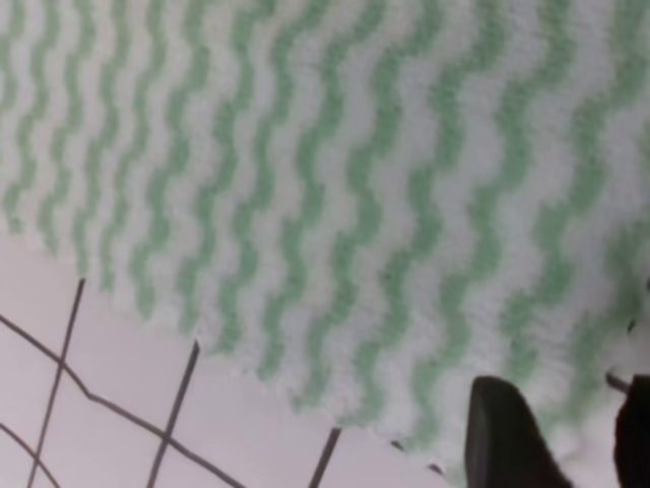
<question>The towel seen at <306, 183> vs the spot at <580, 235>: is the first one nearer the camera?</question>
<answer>no</answer>
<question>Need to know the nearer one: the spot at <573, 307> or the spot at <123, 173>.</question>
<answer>spot at <573, 307></answer>
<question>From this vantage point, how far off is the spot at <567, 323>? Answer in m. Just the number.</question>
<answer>0.125</answer>
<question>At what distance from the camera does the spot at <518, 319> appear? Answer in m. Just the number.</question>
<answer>0.128</answer>
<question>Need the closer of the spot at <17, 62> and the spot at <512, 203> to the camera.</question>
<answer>spot at <512, 203></answer>
